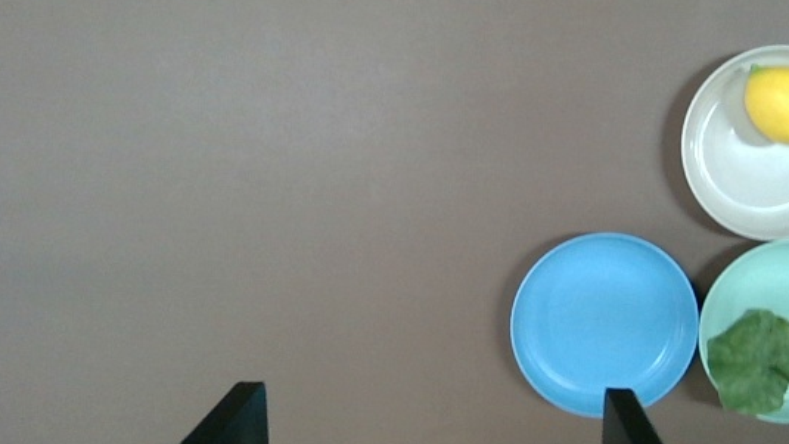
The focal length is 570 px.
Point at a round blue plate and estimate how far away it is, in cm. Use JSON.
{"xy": [603, 317], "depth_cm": 61.8}
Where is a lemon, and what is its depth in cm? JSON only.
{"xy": [786, 103], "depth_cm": 53.9}
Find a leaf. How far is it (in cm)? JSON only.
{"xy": [760, 354], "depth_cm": 59.9}
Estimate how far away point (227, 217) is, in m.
0.621
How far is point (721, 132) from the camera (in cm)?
59.6
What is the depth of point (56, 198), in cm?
62.2
